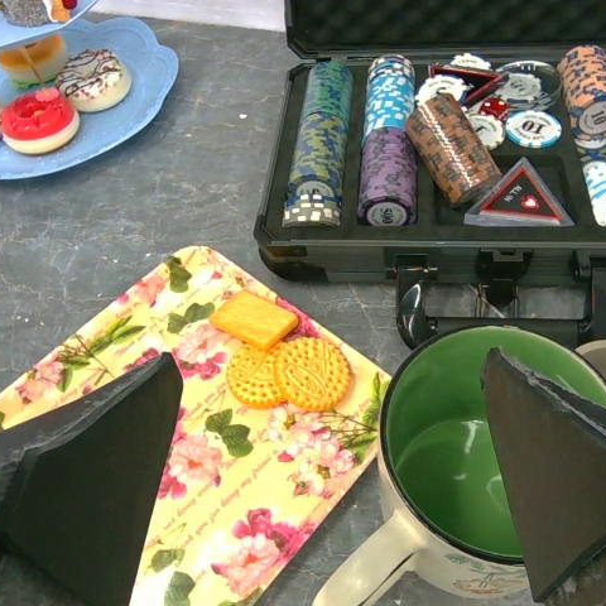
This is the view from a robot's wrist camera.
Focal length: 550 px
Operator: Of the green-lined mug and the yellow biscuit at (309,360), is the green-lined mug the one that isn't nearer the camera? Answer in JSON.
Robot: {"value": "no"}
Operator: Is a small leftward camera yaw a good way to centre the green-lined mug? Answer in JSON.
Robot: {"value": "no"}
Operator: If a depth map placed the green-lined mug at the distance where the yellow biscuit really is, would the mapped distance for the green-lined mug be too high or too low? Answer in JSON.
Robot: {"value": "too high"}
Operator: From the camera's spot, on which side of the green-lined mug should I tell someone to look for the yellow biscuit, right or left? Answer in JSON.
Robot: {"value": "left"}
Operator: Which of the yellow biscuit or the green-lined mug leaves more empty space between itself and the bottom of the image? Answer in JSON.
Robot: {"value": "the yellow biscuit"}
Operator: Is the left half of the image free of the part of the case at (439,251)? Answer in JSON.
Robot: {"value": "yes"}
